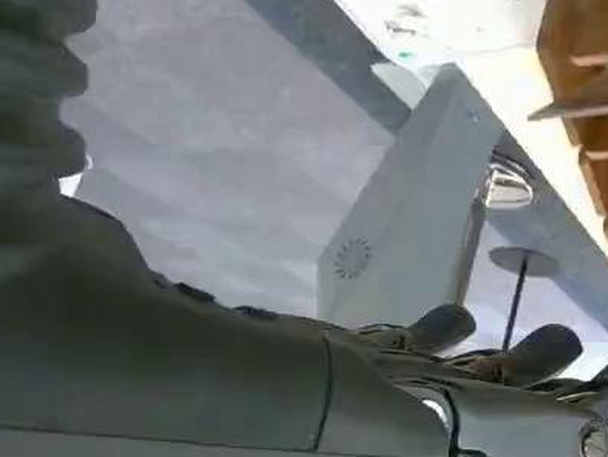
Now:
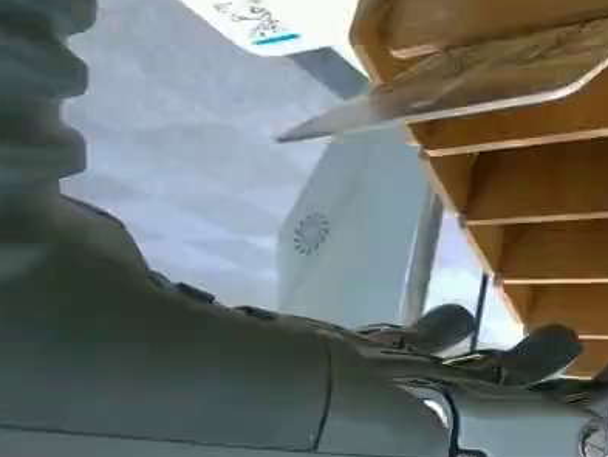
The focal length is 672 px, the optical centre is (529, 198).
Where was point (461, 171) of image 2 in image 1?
out of view
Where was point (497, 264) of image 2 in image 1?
out of view
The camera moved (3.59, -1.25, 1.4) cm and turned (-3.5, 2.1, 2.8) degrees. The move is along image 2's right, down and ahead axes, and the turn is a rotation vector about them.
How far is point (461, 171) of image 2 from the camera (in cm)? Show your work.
Match in image 1: out of view, so can't triangulate
Depth ≈ 19.1 cm
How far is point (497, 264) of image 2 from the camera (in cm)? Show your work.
Match in image 1: out of view, so can't triangulate
Depth ≈ 20.7 cm
